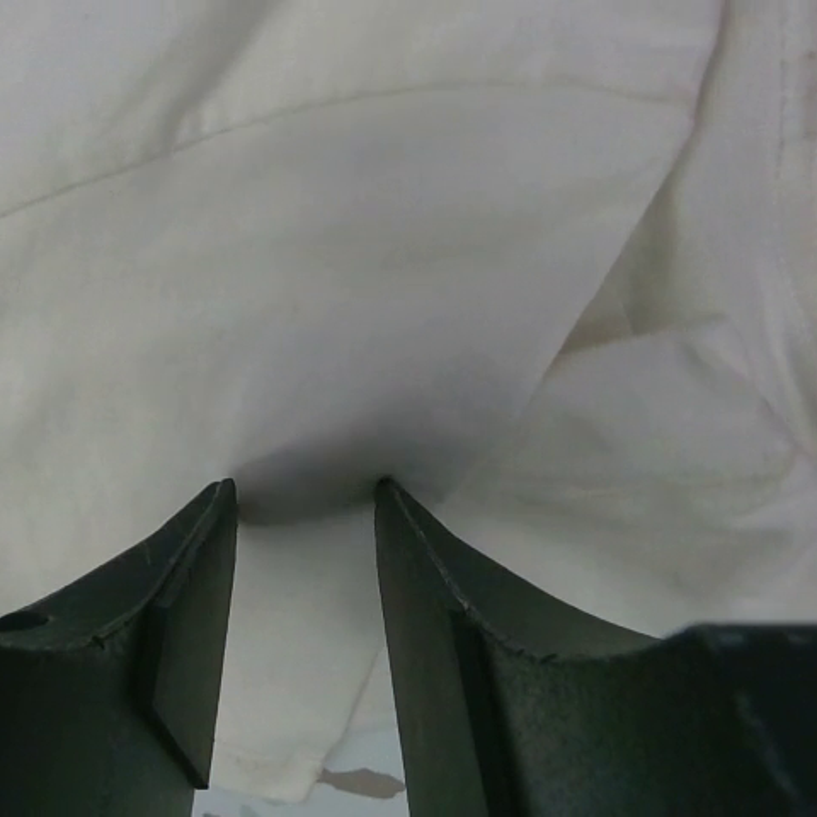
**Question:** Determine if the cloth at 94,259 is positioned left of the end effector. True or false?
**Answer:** True

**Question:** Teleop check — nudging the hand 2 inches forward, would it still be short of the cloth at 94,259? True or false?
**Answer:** False

